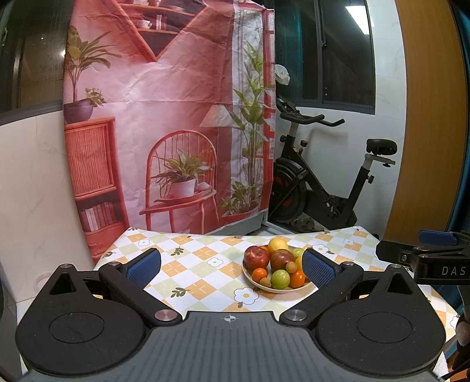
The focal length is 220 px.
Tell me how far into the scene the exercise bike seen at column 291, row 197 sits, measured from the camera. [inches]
around 62.2in

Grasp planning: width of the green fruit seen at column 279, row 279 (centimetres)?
around 4.4cm

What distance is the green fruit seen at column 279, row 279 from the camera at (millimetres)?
around 460mm

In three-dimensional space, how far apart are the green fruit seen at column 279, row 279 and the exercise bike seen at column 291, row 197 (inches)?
around 46.7in

